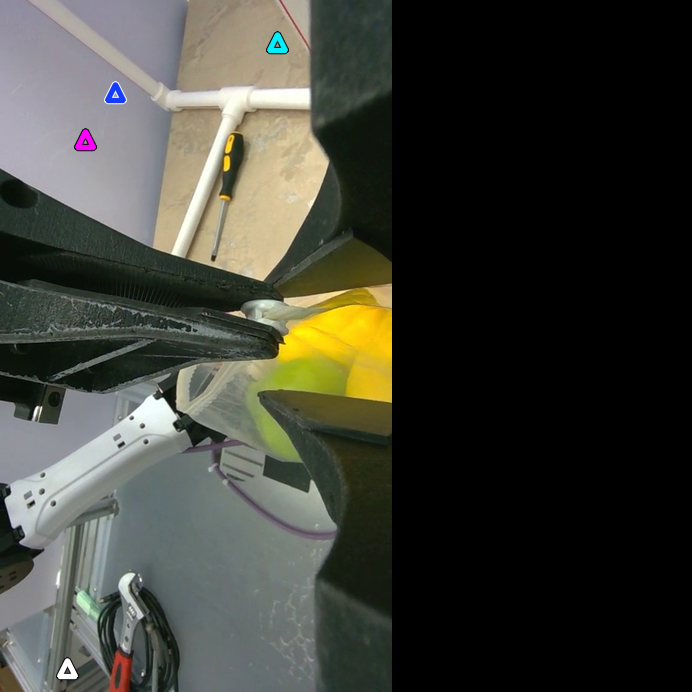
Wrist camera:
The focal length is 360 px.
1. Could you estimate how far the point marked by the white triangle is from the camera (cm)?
83.7
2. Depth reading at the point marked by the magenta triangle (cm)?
60.2
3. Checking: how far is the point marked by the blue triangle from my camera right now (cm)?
63.1
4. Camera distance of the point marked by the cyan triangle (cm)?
54.4
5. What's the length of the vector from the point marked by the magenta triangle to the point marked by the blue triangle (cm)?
11.5
